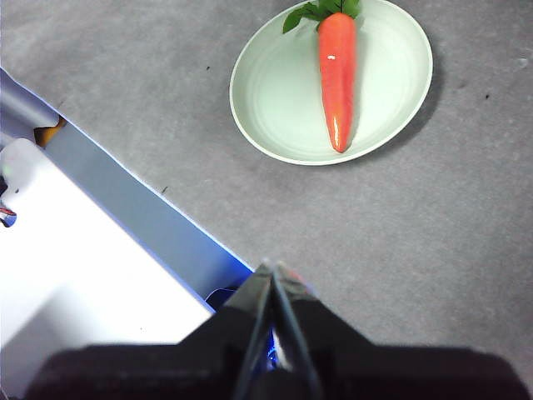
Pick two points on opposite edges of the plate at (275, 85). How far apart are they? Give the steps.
True size ~ 19.6 cm
Edges: (230, 85), (431, 79)
Apparent size = sqrt((431 - 230)**2 + (85 - 79)**2) = 201 px
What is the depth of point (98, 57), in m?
0.506
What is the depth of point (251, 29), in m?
0.450
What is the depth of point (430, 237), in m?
0.313
